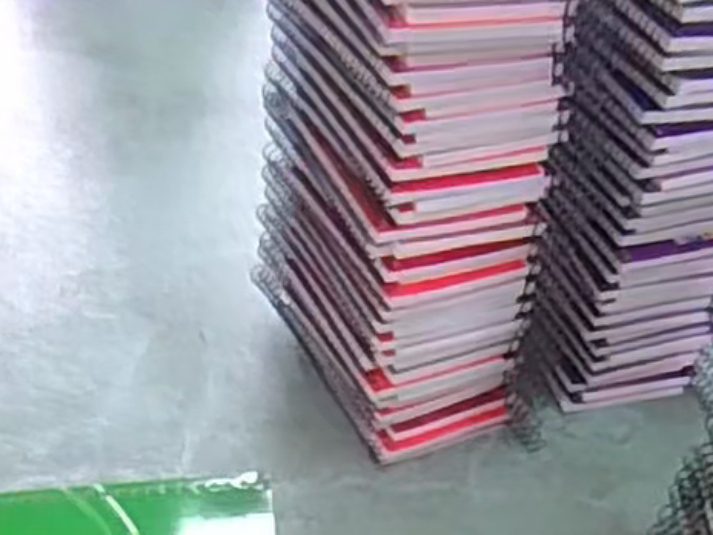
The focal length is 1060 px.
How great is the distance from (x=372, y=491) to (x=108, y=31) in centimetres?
67.4

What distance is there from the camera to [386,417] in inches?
23.08

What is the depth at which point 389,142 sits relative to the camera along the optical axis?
19.37 inches

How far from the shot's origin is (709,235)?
0.595 m

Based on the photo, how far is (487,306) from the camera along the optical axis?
0.569 m

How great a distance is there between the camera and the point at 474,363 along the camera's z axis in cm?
59.0

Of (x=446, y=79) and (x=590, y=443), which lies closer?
(x=446, y=79)

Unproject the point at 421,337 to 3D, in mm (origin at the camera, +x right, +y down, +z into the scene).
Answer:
(35, 37, 559)

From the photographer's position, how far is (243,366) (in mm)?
667

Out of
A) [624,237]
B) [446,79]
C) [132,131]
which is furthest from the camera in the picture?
[132,131]

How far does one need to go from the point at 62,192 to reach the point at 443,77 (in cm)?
44.7

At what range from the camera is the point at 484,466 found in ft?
1.969

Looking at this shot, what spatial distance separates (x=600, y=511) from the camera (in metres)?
0.568

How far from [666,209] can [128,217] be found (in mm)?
409

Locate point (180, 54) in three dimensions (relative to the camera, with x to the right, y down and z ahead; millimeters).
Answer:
(-161, -198, 1041)

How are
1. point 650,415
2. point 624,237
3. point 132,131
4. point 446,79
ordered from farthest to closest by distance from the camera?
1. point 132,131
2. point 650,415
3. point 624,237
4. point 446,79

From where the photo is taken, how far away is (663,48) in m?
0.488

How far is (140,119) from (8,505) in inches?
20.81

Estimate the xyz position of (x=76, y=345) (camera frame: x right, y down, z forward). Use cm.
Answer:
(-17.2, 5.0, 68.7)

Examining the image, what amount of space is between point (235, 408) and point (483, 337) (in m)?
0.158

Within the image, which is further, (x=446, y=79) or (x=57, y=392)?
(x=57, y=392)

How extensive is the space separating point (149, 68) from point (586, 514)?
0.636 meters
